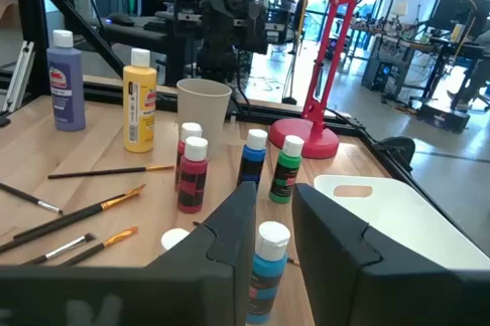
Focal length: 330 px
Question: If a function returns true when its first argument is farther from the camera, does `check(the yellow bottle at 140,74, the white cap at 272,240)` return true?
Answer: Yes.

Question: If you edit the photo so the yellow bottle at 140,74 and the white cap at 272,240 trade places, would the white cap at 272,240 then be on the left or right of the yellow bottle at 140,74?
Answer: Left.

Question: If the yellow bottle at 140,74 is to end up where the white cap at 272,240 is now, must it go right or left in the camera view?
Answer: Right.

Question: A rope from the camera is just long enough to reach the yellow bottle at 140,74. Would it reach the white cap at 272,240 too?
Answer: Yes.

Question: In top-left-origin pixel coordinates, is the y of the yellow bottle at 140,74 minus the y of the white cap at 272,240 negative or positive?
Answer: Negative.

